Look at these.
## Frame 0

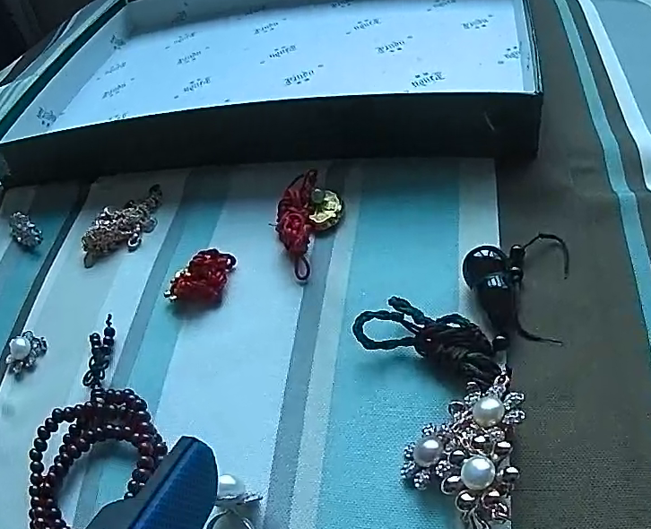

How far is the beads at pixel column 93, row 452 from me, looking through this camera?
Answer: 18.7 cm
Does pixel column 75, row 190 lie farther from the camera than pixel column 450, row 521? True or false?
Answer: true
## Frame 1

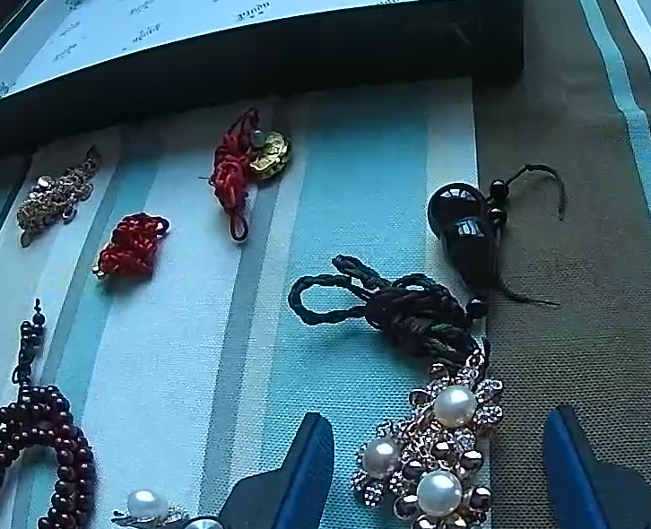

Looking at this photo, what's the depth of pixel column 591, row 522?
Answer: 7.4 cm
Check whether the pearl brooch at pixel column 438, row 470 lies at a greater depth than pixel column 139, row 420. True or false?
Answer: false
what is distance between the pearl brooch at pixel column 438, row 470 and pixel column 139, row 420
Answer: 9.3 cm
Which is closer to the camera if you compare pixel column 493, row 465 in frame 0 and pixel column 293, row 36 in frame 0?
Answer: pixel column 493, row 465 in frame 0
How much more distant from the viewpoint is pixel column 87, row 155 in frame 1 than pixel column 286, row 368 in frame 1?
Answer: 8.7 cm
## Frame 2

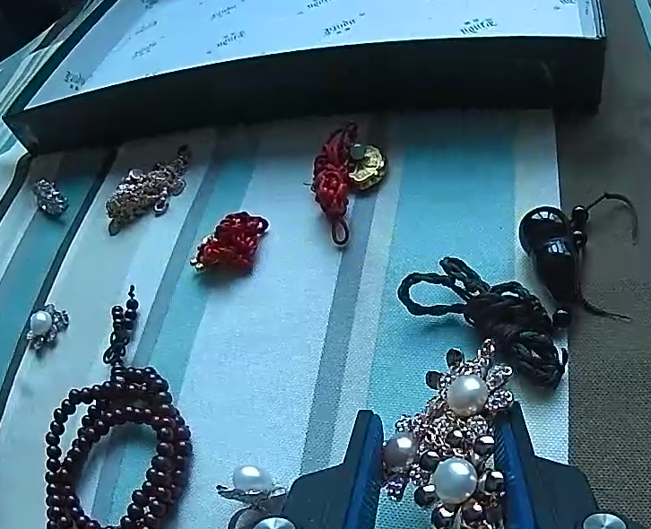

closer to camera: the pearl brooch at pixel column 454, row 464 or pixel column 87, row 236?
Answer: the pearl brooch at pixel column 454, row 464
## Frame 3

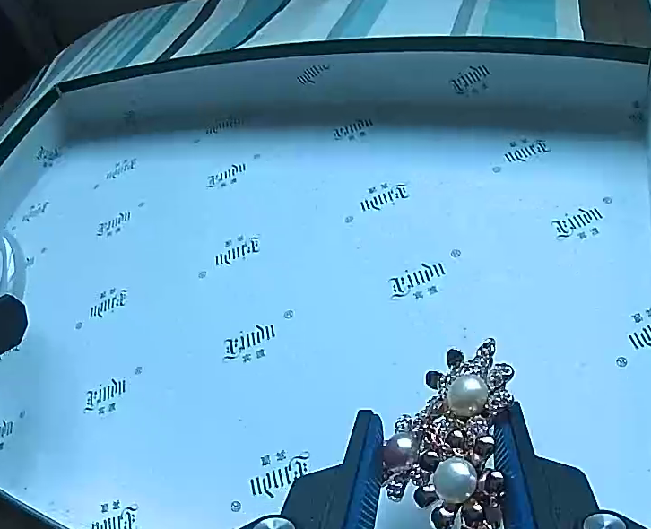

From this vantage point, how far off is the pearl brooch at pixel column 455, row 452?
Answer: 11.4 cm
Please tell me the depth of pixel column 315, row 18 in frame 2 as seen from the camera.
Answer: 30.2 cm
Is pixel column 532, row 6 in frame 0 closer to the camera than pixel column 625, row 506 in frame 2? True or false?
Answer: false
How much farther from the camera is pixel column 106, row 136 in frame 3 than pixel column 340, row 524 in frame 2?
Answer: 22.5 cm
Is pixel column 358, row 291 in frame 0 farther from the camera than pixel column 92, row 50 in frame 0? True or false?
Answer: false
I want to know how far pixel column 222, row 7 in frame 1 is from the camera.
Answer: 28.5 cm
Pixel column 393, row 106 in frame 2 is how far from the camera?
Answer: 22.7 cm
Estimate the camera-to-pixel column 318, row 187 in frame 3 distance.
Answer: 22.2 cm
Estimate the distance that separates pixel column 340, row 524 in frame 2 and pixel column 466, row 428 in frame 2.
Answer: 4.3 cm
